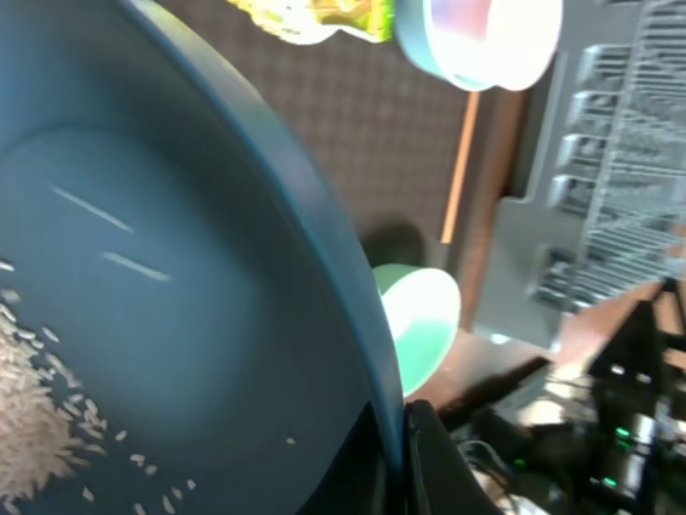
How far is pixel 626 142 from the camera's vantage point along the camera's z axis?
1.826ft

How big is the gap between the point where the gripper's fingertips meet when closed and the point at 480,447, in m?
0.52

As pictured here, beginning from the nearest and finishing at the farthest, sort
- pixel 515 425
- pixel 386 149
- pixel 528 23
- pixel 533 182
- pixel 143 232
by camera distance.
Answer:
pixel 143 232 → pixel 528 23 → pixel 386 149 → pixel 533 182 → pixel 515 425

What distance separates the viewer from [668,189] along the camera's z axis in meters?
0.68

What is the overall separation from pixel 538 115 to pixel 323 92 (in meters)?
0.25

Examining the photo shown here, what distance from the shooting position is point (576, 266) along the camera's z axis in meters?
0.43

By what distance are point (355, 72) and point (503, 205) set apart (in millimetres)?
236

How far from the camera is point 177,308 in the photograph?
12.8 cm

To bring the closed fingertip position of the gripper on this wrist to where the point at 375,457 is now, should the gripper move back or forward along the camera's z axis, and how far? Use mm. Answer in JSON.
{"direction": "back", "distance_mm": 26}

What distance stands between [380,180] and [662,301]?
325mm

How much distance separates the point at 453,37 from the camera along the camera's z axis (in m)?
0.29

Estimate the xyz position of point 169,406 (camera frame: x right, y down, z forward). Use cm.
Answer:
(-4.9, 4.2, 13.7)

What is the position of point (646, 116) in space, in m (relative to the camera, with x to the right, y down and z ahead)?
(0.380, -0.177, 0.541)

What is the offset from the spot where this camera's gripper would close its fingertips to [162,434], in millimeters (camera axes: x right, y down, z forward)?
(-61, 17, 45)

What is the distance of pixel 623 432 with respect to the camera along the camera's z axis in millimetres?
413

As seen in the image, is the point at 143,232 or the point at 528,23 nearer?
the point at 143,232

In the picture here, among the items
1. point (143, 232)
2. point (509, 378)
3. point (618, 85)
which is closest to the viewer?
point (143, 232)

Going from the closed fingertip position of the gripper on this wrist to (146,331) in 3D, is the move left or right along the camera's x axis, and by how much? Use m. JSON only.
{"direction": "left", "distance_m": 0.063}

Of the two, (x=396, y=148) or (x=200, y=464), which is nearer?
(x=200, y=464)

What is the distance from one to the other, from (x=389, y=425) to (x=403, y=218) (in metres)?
0.34

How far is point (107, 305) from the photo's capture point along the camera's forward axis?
0.14 m

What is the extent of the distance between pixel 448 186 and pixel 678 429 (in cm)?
30.3

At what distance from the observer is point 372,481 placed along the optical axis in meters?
0.06

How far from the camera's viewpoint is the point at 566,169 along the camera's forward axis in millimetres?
431

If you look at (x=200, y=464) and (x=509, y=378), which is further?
(x=509, y=378)

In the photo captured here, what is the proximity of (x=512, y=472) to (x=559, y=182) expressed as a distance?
325 mm

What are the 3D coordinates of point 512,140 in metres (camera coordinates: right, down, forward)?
(0.175, -0.121, 0.464)
